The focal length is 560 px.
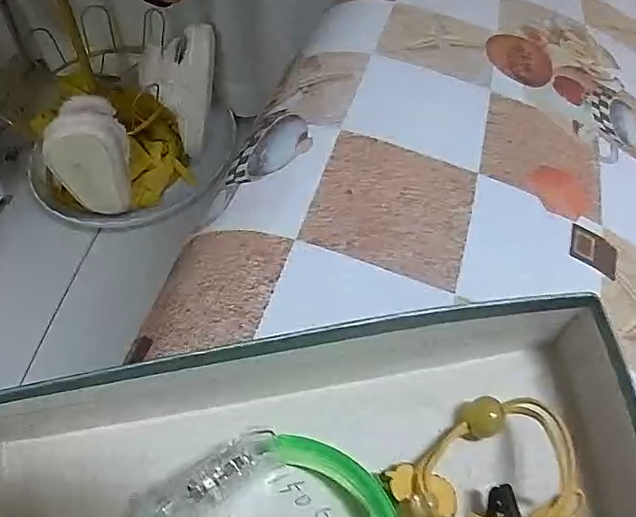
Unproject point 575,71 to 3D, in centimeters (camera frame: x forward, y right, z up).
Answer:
(30.6, 15.9, 12.2)

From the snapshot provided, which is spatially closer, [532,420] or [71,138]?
[532,420]

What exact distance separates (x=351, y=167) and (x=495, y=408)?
0.388 ft

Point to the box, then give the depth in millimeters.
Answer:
[616,375], 161 millimeters

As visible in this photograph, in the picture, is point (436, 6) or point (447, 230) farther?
point (436, 6)

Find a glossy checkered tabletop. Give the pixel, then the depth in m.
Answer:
(416, 118), 0.261 m

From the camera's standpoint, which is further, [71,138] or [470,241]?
[71,138]

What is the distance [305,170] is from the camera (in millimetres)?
237

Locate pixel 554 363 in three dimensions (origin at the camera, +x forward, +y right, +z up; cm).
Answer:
(19.0, 8.8, -3.4)

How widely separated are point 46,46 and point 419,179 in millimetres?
1108

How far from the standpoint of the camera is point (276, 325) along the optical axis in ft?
0.639

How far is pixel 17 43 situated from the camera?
1.083 metres

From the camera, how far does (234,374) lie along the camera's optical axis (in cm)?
15.9

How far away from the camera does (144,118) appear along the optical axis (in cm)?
90.4

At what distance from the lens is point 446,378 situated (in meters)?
0.185

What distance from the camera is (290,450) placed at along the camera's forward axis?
153 millimetres

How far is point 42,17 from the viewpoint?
3.185 ft

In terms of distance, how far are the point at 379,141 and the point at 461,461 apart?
14.3cm

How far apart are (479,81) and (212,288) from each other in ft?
0.603
